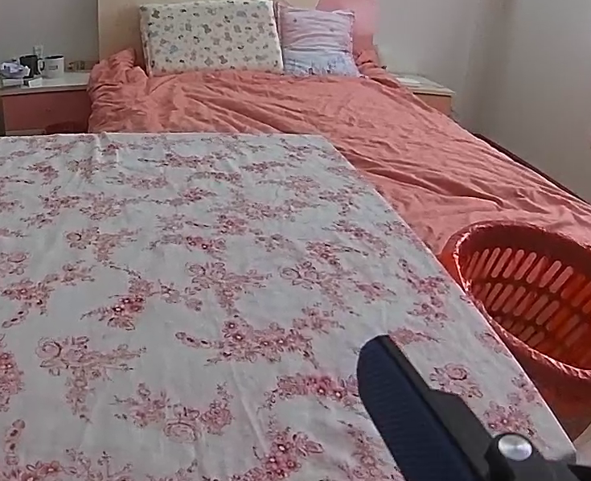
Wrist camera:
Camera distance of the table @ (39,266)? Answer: 0.373 meters.
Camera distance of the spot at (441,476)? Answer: 0.087 meters.
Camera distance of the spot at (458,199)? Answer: 1.313 meters.
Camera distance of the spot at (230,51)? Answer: 2.232 meters.
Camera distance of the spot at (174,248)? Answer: 0.431 meters.
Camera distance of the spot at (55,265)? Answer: 0.377 meters.
